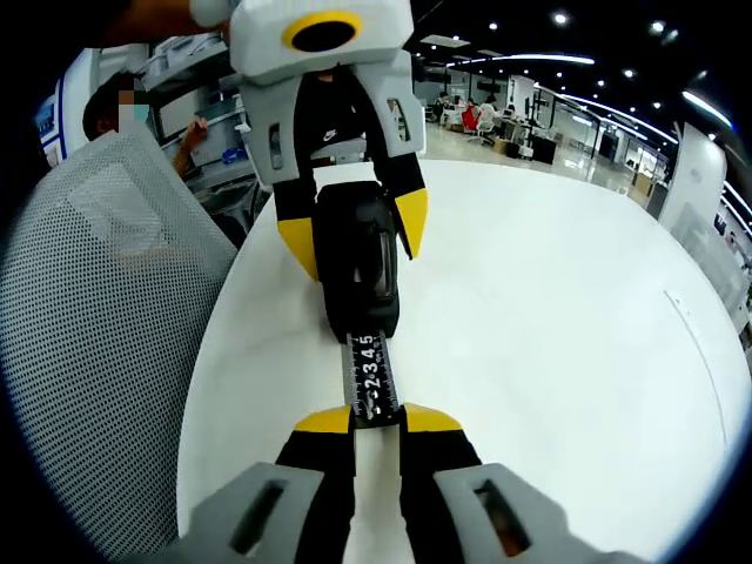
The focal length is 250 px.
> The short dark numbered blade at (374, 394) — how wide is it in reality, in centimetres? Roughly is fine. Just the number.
2
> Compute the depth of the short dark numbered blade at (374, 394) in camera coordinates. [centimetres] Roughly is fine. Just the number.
12
